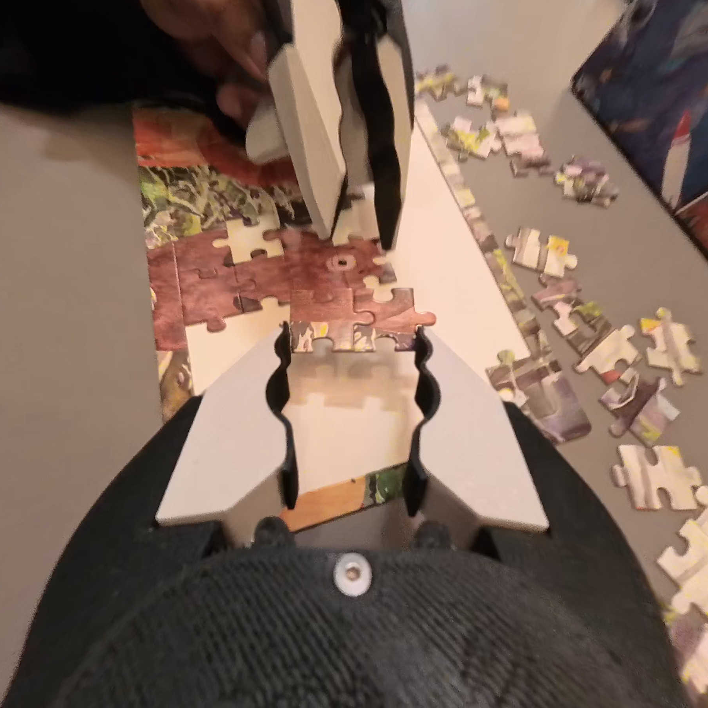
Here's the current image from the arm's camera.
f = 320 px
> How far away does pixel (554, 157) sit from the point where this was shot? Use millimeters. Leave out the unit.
245
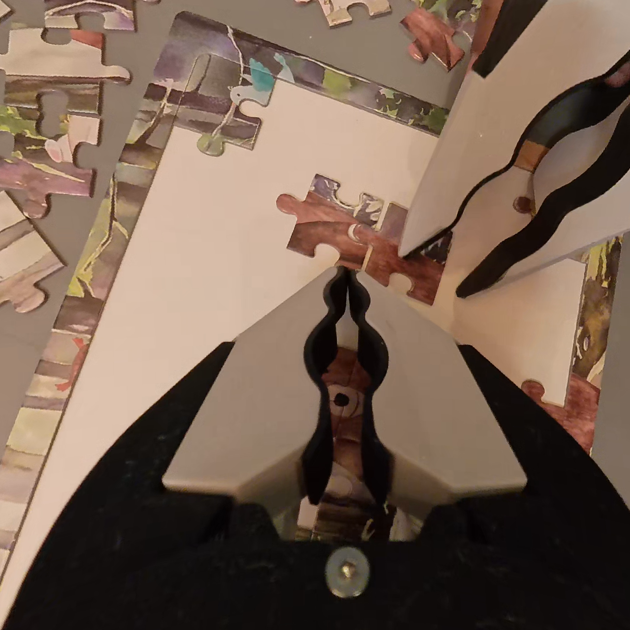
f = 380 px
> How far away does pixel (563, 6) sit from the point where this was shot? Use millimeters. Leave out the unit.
86
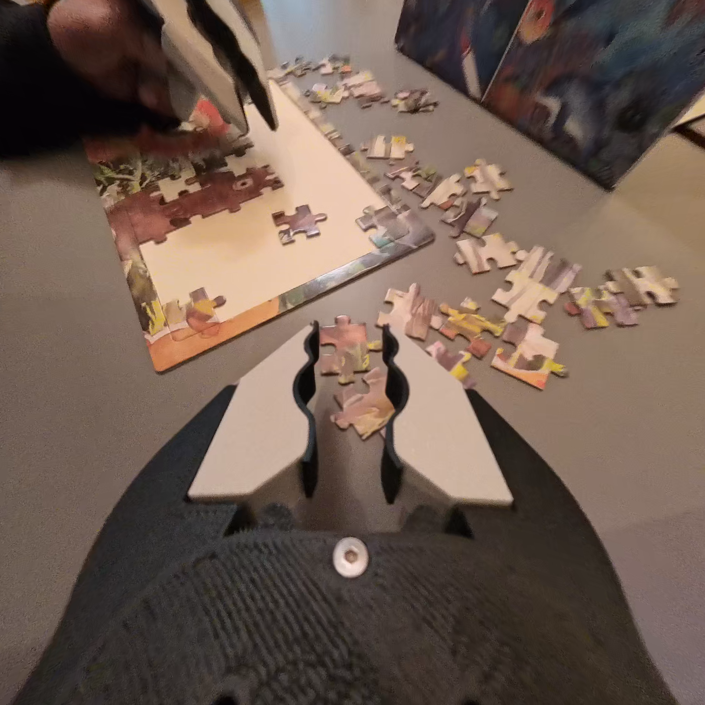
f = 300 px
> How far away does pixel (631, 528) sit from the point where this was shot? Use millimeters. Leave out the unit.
143
